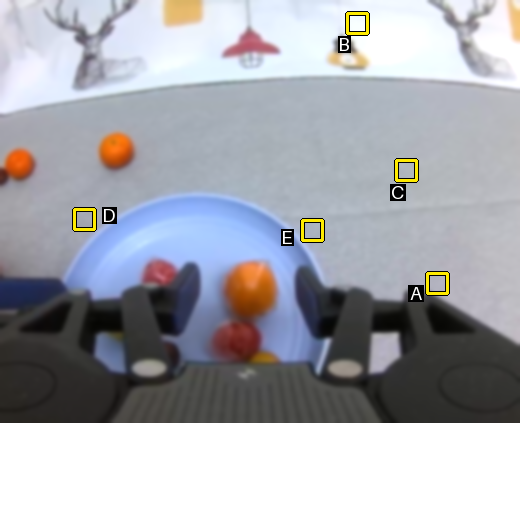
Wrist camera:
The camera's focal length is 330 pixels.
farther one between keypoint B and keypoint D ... keypoint B
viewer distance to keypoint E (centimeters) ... 28.0
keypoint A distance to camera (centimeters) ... 24.4
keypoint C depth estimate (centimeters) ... 31.3
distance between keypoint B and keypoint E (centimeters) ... 35.3
